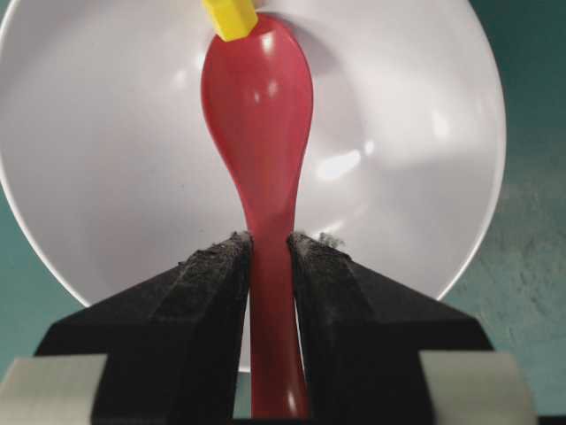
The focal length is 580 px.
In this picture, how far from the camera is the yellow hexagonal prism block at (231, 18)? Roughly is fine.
~18 centimetres.
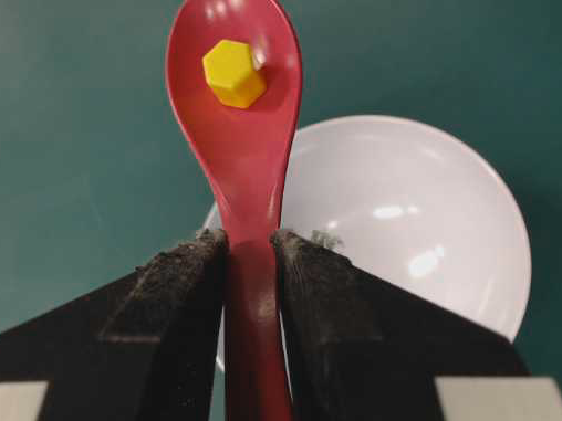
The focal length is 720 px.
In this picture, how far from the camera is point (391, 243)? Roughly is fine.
~40 centimetres.
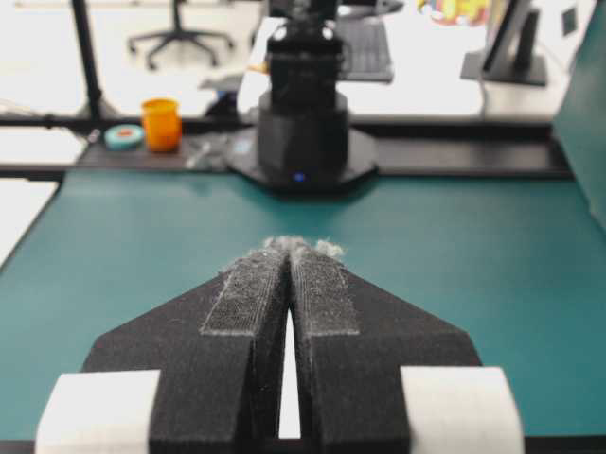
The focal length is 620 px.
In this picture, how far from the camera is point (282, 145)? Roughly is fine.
~85 centimetres.
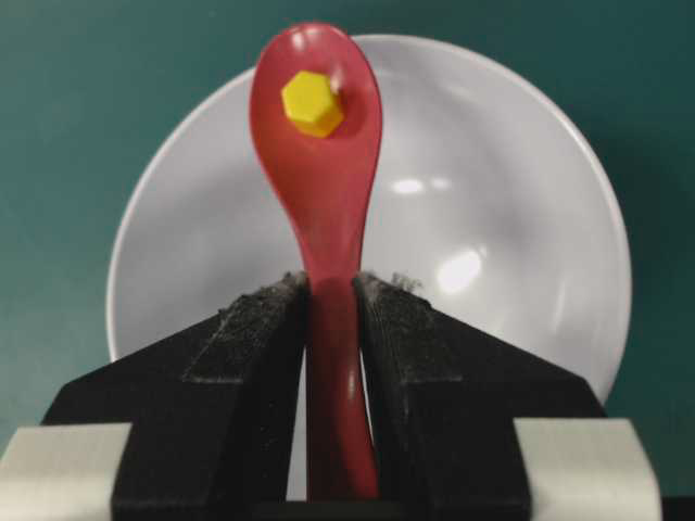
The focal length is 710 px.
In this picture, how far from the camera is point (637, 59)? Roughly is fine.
~29 centimetres.
